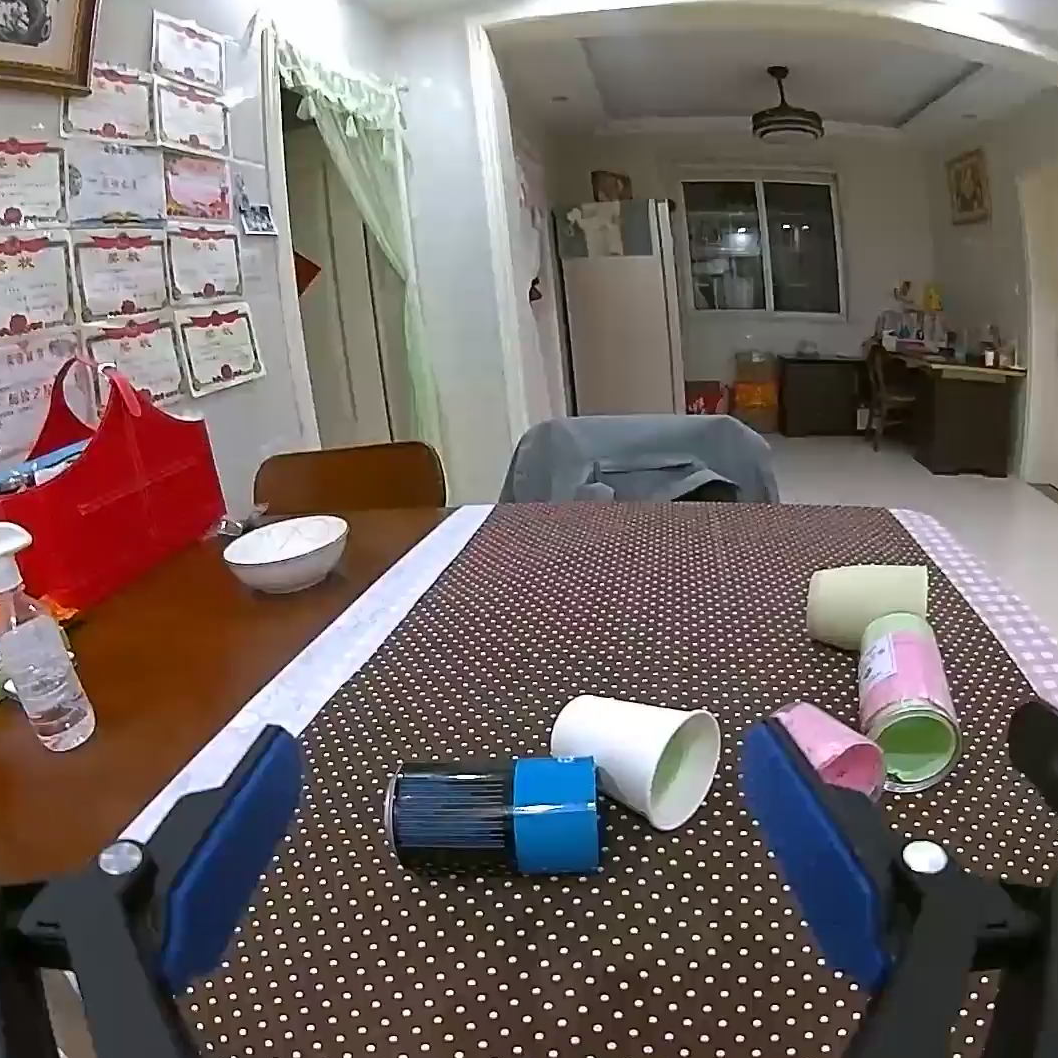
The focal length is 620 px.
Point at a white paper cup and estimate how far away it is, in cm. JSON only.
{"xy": [654, 754], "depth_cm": 31.3}
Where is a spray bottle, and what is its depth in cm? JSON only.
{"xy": [26, 637], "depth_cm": 41.9}
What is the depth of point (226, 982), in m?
0.245
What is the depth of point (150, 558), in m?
0.881
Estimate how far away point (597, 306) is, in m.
3.670
